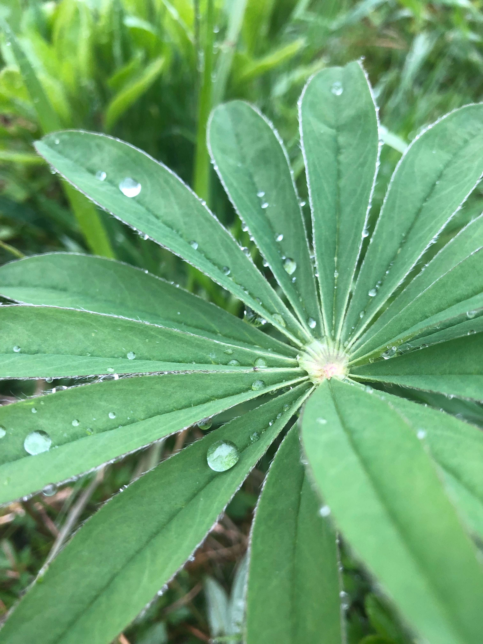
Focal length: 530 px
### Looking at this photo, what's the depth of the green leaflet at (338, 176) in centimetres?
Its depth is about 10.6 centimetres.

